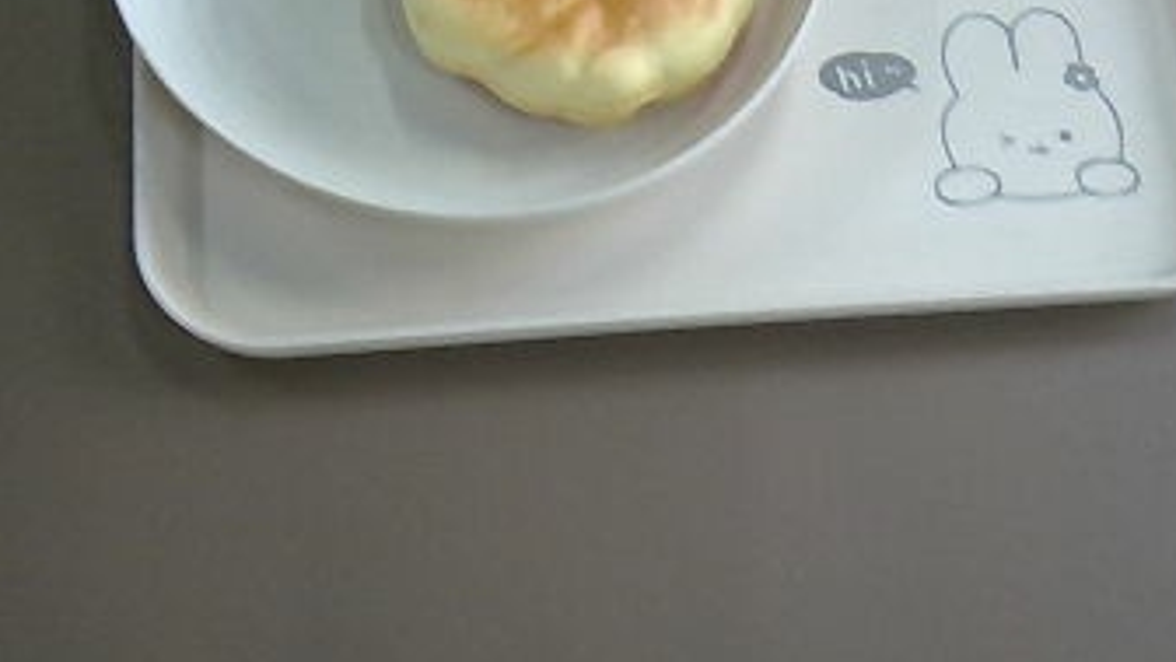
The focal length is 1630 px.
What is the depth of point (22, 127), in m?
0.448
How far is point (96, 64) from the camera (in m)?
0.455
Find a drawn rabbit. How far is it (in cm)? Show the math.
Pixel: (1034, 131)
Edge pixels: (948, 110), (1108, 99)
Span in pixels = √((1108 - 948)² + (110 - 99)²) = 160 px
True span ≈ 4.8 cm
Depth = focal length × true span / span in pixels = 1630 × 4.8 / 160 = 48.9 cm
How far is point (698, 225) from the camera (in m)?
0.453
